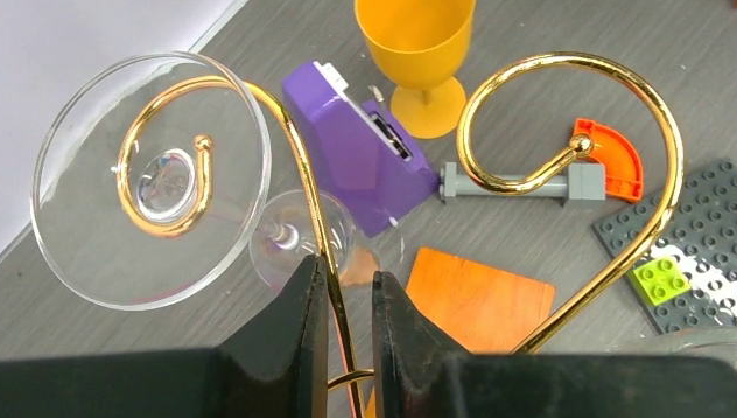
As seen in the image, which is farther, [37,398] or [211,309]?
[211,309]

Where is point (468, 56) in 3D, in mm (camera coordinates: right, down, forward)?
(101, -154, 510)

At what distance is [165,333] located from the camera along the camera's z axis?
49.8 centimetres

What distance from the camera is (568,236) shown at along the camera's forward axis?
1.470 feet

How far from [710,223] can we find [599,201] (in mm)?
93

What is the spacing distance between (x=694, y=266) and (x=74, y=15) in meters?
0.595

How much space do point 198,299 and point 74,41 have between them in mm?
278

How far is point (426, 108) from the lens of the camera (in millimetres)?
499

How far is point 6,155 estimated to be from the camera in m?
0.506

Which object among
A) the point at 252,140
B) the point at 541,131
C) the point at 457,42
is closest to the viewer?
the point at 252,140

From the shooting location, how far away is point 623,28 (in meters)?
0.487

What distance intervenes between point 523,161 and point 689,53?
185 millimetres

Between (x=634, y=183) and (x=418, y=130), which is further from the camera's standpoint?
(x=418, y=130)

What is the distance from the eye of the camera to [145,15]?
0.525m

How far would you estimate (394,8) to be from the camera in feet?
1.298

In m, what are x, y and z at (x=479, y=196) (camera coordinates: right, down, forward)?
(0.104, -0.011, 0.472)

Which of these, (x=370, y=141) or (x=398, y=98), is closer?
(x=370, y=141)

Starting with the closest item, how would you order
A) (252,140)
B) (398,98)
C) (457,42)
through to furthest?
(252,140), (457,42), (398,98)

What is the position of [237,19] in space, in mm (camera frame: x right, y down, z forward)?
(-150, -217, 577)

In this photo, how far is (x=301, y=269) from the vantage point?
0.133 m

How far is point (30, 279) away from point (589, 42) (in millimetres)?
633

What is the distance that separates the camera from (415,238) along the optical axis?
1.555ft

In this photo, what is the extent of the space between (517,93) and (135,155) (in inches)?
16.56
